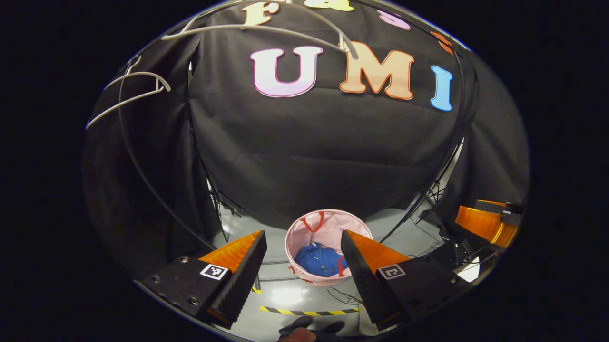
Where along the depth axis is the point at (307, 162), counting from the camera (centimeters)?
Approx. 70 centimeters
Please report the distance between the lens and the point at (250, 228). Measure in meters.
Approx. 1.04 meters
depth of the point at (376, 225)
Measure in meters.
Approx. 1.04 meters
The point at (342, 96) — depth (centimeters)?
Approx. 52 centimeters
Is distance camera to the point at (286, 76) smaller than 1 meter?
Yes
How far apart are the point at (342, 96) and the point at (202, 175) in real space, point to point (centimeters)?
Approx. 87 centimeters
